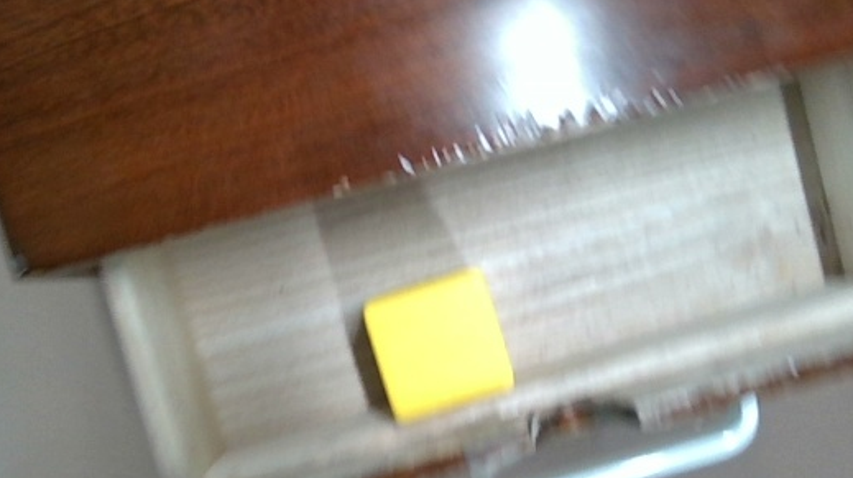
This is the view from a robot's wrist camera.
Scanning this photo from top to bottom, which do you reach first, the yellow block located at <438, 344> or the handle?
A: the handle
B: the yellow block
B: the yellow block
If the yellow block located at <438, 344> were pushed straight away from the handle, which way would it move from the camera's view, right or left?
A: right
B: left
B: left
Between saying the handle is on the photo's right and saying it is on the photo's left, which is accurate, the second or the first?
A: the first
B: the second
A: the first
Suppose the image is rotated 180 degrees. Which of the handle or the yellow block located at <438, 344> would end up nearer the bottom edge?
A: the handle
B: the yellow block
B: the yellow block
